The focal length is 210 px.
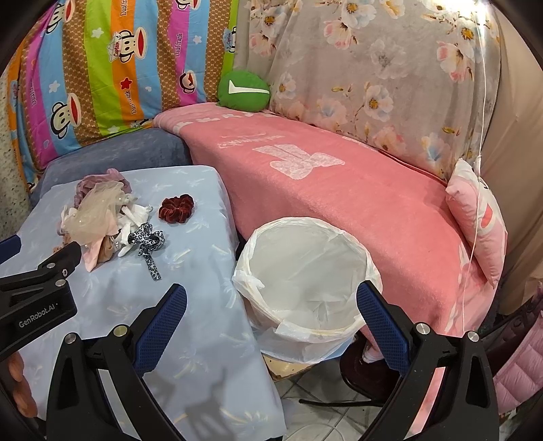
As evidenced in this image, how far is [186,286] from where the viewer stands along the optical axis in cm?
28.8

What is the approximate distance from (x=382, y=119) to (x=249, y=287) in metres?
0.952

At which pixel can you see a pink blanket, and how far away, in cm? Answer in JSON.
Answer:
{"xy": [339, 189], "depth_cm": 51.3}

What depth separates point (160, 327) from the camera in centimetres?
7.6

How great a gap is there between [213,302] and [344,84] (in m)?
1.077

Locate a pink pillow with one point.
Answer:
(481, 217)

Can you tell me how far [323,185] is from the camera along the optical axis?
1.691 ft

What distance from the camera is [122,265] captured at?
0.286 m

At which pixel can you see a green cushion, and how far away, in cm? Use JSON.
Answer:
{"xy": [243, 90], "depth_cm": 112.9}

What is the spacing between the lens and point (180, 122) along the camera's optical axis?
2.795 ft

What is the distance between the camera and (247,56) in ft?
3.456

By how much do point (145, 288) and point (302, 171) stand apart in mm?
466

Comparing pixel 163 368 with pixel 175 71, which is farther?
pixel 175 71

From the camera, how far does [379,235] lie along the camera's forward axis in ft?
1.289

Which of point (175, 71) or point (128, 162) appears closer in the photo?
point (128, 162)

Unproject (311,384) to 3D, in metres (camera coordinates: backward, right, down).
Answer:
(-0.764, 0.177, 0.724)

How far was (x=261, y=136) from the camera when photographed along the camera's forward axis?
2.512 ft

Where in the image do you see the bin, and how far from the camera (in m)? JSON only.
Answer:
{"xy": [305, 271], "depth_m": 0.498}

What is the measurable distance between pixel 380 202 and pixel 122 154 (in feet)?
3.150

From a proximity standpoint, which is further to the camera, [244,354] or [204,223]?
[204,223]

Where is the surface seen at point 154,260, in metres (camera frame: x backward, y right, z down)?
(-0.313, -0.199, 0.054)
